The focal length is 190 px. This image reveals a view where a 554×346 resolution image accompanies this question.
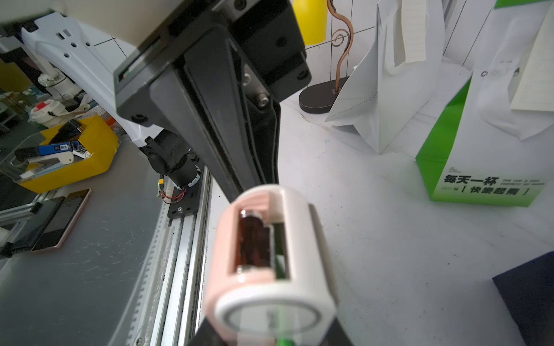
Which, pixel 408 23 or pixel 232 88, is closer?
pixel 232 88

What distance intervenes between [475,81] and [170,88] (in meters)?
0.332

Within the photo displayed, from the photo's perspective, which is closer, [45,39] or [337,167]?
[45,39]

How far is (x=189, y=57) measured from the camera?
0.287ft

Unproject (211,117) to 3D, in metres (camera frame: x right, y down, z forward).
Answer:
(-0.027, -0.024, 0.089)

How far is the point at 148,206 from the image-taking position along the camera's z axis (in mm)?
475

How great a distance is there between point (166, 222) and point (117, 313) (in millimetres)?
163

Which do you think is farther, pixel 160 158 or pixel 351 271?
pixel 160 158

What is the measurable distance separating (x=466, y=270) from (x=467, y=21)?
595 millimetres

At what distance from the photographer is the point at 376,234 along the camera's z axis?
1.042ft

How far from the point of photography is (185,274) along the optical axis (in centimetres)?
35.3

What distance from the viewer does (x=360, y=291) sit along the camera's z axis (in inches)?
10.85

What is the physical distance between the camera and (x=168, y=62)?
91mm

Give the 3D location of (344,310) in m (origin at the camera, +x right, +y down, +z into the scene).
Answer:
(0.104, 0.177, 0.266)

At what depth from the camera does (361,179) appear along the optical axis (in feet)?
1.259

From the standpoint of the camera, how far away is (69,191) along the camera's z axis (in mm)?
583

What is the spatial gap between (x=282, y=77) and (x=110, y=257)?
502 mm
